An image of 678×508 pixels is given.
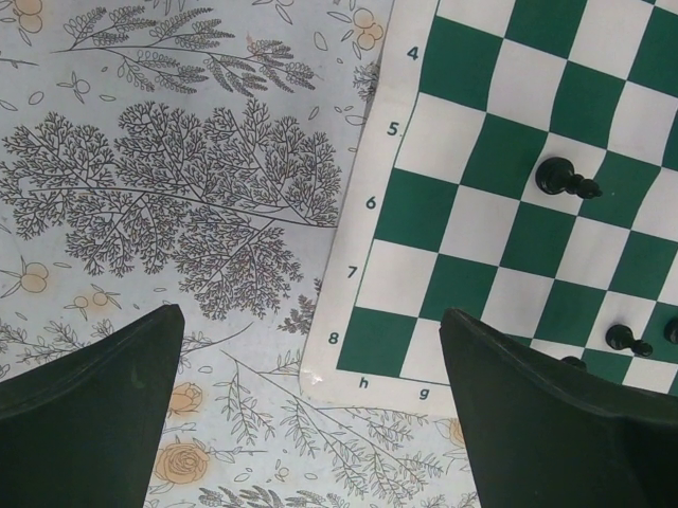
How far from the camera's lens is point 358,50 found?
8.38 inches

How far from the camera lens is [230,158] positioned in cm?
21.2

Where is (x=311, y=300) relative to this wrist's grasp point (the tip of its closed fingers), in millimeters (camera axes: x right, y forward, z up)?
(-6, 88, -4)

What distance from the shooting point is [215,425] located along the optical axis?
0.242m

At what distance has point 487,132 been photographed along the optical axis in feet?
0.767

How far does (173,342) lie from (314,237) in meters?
0.106

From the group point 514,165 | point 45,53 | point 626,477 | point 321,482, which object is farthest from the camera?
point 321,482

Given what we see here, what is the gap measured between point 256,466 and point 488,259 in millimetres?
173

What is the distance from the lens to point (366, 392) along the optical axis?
0.254m

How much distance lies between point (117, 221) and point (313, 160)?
0.097 m

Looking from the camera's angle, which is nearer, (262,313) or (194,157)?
(194,157)

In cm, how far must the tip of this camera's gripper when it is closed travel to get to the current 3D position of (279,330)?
9.3

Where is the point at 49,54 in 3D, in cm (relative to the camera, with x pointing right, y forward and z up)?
(-12.3, 18.7, 8.5)

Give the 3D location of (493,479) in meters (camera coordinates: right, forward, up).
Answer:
(0.036, 0.107, -0.053)

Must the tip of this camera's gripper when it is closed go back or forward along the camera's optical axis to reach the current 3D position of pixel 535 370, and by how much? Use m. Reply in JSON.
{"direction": "back", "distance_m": 0.057}

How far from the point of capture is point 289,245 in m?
0.227

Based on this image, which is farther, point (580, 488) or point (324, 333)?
point (324, 333)

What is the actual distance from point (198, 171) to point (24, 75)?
0.266ft

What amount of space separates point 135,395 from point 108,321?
128 mm

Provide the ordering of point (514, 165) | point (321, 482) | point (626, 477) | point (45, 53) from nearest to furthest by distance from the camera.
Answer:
1. point (626, 477)
2. point (45, 53)
3. point (514, 165)
4. point (321, 482)

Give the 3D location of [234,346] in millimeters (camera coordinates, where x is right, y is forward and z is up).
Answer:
(-54, 234, -48)

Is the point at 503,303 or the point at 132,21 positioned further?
the point at 503,303

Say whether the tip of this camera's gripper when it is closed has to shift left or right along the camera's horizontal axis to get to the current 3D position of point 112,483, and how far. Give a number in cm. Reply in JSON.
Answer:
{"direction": "left", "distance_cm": 4.1}

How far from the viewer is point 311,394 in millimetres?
248

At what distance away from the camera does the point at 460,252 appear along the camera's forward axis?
0.808 feet

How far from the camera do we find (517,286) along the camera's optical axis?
0.258 metres

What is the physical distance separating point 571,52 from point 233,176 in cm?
18.0
